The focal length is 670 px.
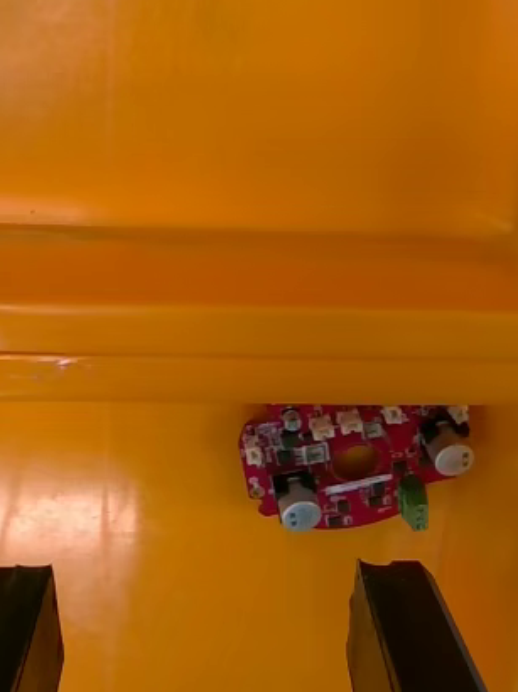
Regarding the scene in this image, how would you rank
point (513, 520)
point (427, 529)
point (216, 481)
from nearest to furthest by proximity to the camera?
point (513, 520) < point (216, 481) < point (427, 529)

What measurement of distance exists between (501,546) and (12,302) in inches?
8.14

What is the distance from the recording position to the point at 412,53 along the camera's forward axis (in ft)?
0.73

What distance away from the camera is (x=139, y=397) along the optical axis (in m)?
0.19

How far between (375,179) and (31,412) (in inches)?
6.30

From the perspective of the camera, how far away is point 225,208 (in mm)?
237

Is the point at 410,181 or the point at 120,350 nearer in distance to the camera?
the point at 120,350

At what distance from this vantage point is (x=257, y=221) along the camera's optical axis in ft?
0.79

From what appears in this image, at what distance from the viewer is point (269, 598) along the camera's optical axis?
12.45 inches

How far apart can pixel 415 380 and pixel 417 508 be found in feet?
0.33

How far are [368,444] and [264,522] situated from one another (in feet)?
0.19

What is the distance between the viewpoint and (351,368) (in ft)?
0.65

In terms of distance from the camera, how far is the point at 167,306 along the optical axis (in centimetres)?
18.4

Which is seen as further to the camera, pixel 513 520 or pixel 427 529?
pixel 427 529

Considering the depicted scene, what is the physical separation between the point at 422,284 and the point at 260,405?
8.9 centimetres

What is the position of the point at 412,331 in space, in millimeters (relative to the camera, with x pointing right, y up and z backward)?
(44, 5, -194)

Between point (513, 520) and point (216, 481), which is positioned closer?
point (513, 520)

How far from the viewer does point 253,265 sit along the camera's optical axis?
217 millimetres

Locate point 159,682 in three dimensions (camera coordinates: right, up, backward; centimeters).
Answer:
(-4.8, -16.0, -33.1)

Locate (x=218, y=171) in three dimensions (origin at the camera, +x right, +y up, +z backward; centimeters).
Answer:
(-1.4, 6.2, -23.0)

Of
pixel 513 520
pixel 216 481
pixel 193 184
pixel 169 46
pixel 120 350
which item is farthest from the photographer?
pixel 216 481

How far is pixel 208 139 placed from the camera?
0.739ft

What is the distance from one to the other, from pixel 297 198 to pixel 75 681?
24.9cm
